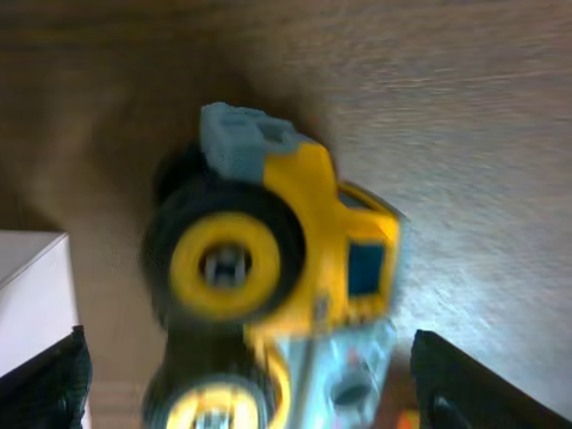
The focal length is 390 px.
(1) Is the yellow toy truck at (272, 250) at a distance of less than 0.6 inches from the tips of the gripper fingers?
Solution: No.
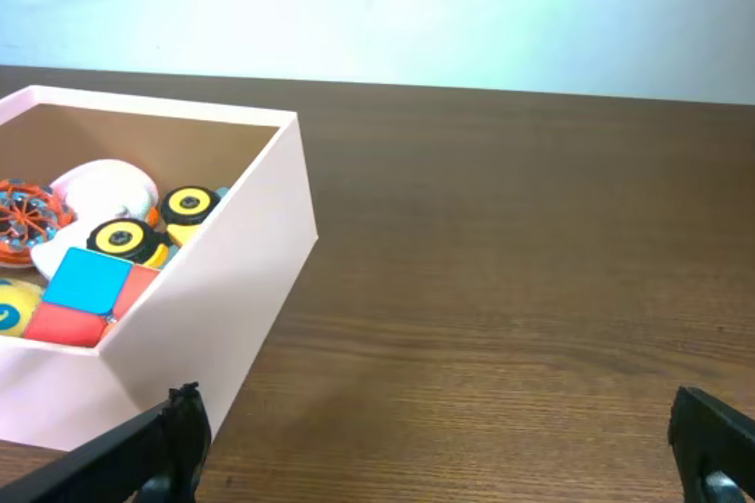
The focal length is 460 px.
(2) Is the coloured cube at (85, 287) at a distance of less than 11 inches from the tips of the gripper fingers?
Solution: Yes.
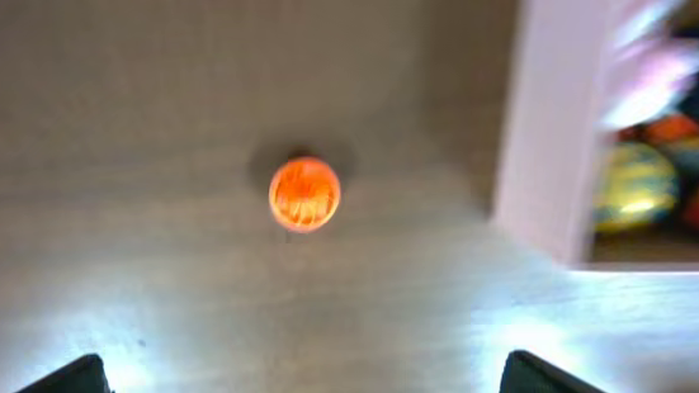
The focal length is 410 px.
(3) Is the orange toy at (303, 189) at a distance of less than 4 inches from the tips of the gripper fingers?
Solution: No.
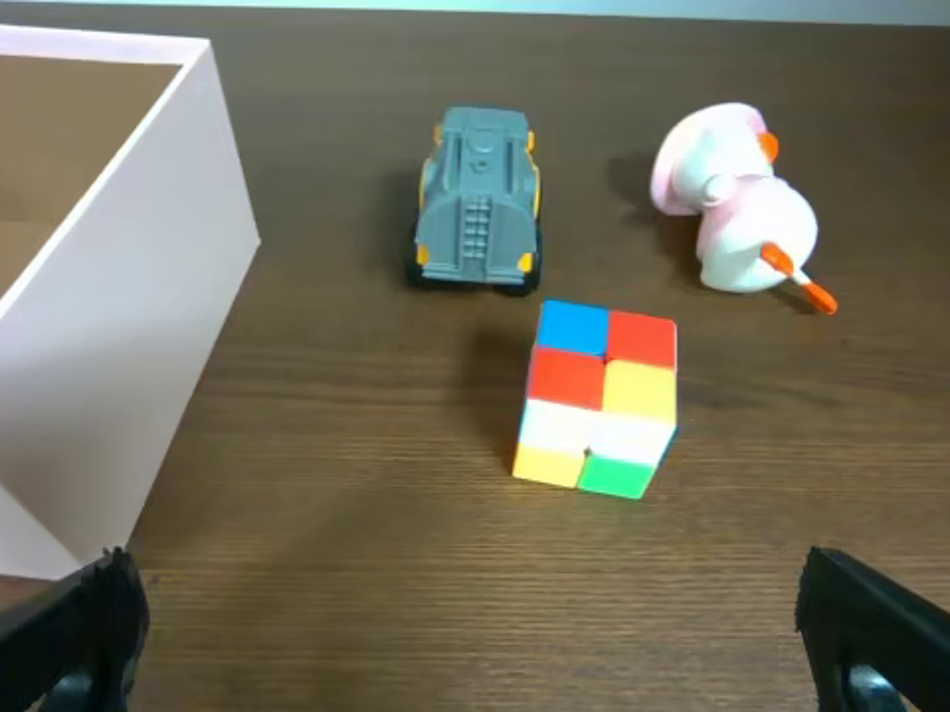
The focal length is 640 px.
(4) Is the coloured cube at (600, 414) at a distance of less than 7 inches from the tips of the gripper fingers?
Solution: Yes.
